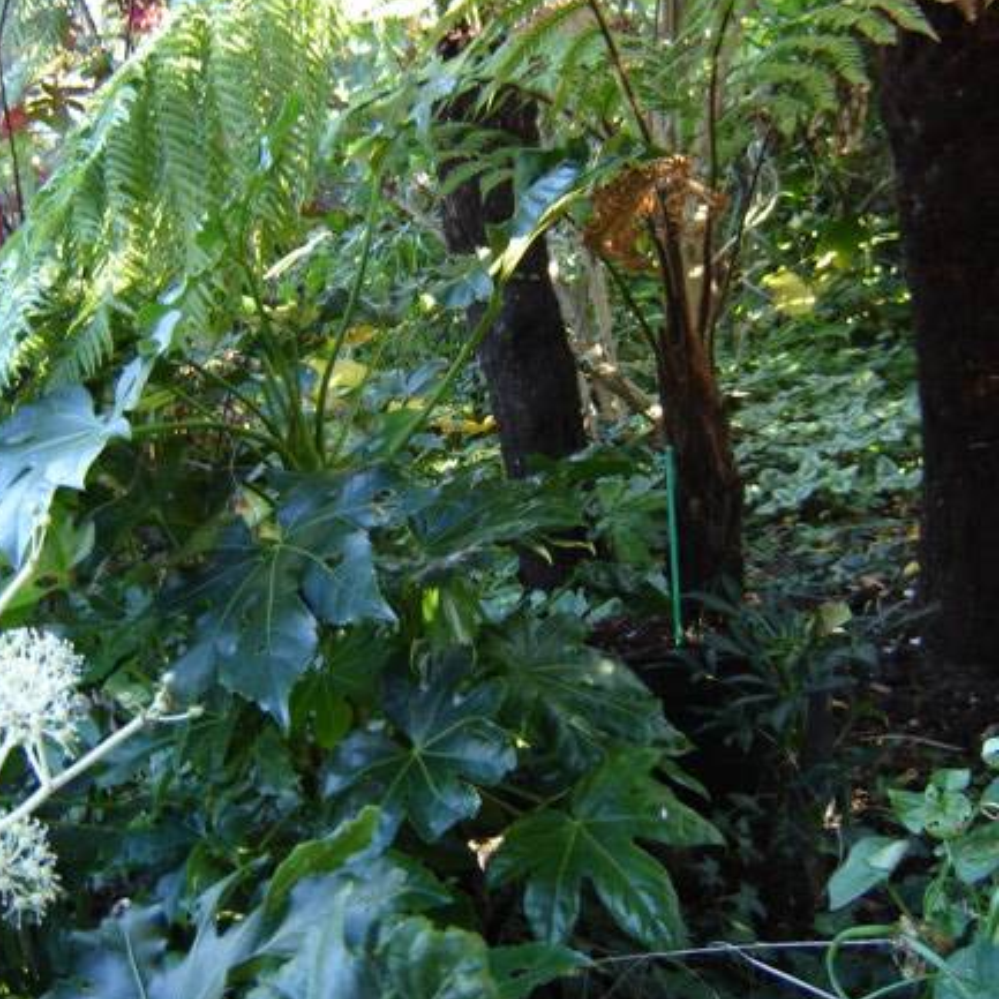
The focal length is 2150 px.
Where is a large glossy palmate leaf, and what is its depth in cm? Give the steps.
Pixel: (603, 852)
Endpoints: (492, 882), (693, 810)
Size in pixels = sqrt((693 - 492)**2 + (882 - 810)**2) = 214 px
Physical size ~ 28.3 cm
Depth = focal length * physical size / size in pixels = 2150 * 28.3 / 214 = 284.3 cm
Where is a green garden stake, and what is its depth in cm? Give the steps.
Pixel: (674, 547)
Endpoints: (670, 446), (679, 644)
Size in pixels = sqrt((679 - 670)**2 + (644 - 446)**2) = 198 px
Physical size ~ 35.0 cm
Depth = focal length * physical size / size in pixels = 2150 * 35.0 / 198 = 380.1 cm
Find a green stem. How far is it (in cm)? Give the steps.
Pixel: (347, 312)
Endpoints: (314, 446), (381, 160)
Size in pixels = sqrt((381 - 314)**2 + (446 - 160)**2) = 294 px
Physical size ~ 44.2 cm
Depth = focal length * physical size / size in pixels = 2150 * 44.2 / 294 = 323.2 cm
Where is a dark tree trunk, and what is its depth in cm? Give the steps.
Pixel: (517, 328)
Endpoints: (467, 98), (559, 582)
Size in pixels = sqrt((559 - 467)**2 + (582 - 98)**2) = 493 px
Physical size ~ 107.8 cm
Depth = focal length * physical size / size in pixels = 2150 * 107.8 / 493 = 470.1 cm
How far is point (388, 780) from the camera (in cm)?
287.7
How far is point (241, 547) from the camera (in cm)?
300.1
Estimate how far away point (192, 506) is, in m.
3.14
